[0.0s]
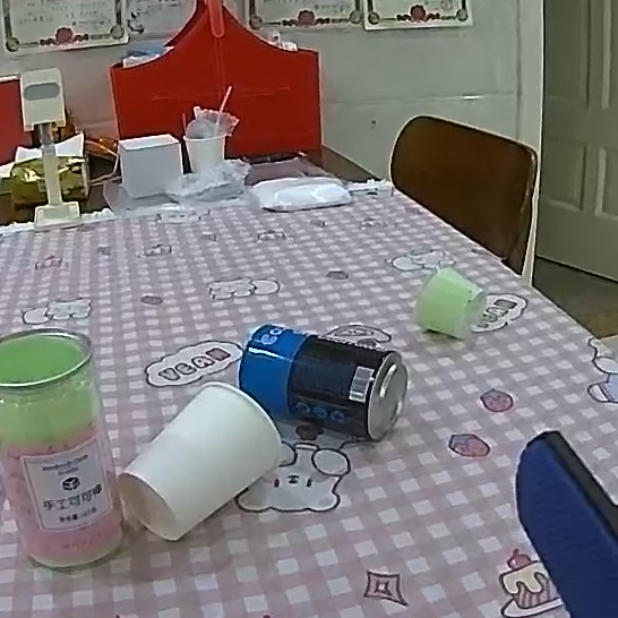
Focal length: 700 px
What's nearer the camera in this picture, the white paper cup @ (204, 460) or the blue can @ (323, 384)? the white paper cup
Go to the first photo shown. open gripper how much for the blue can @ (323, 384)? approx. 71mm
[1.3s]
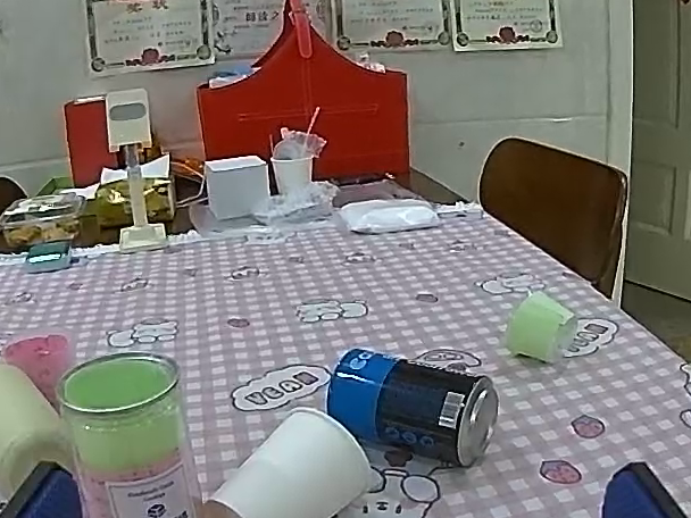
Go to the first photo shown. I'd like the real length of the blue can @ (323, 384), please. approx. 123mm
